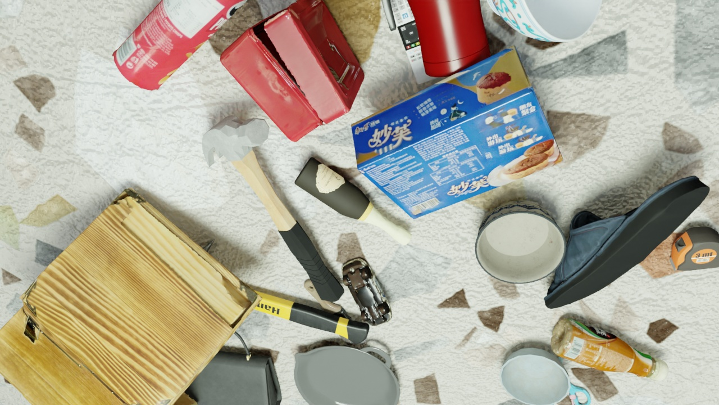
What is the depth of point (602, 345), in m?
0.748
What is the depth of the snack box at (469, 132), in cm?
61.3
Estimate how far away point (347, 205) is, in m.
0.712
